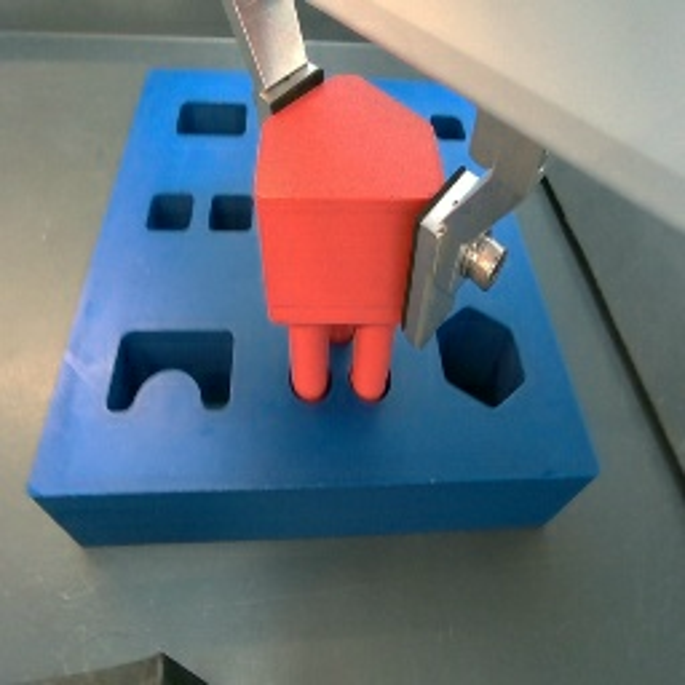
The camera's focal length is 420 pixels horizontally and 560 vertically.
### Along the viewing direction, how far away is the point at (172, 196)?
The depth is 0.229 m.

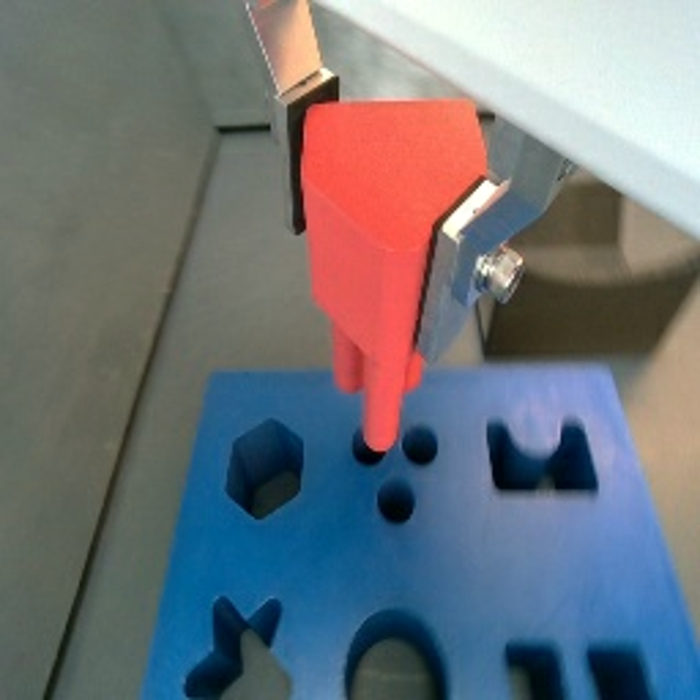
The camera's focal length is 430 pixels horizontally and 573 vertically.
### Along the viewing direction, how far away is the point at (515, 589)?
The depth is 0.185 m.

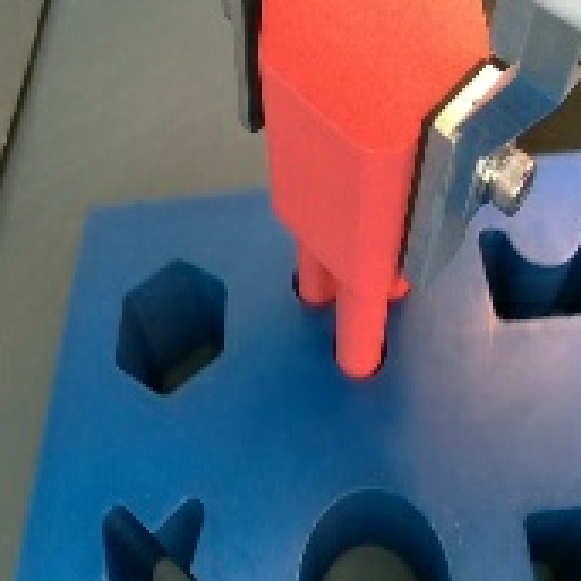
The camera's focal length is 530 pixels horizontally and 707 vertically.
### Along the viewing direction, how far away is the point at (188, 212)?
The depth is 0.216 m.

